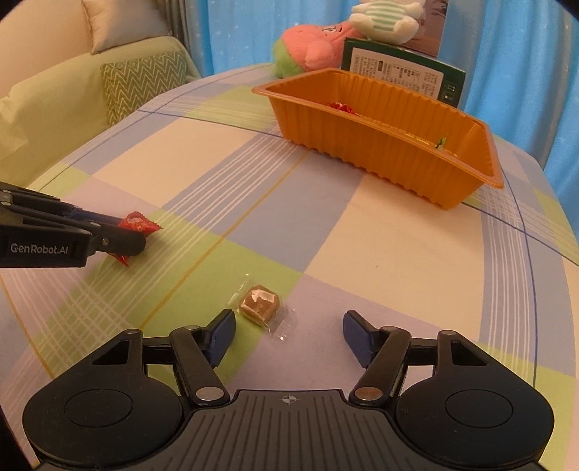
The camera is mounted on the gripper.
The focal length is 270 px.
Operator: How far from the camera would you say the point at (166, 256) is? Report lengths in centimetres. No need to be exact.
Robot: 20 centimetres
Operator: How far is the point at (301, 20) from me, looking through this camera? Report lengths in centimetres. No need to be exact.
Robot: 65 centimetres
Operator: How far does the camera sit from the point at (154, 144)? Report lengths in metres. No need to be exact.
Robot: 0.31 metres
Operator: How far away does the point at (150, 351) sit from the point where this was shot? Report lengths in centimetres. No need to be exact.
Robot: 8 centimetres
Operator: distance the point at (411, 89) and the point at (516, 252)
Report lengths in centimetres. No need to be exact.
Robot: 29 centimetres
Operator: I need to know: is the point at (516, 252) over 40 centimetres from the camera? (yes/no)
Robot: no
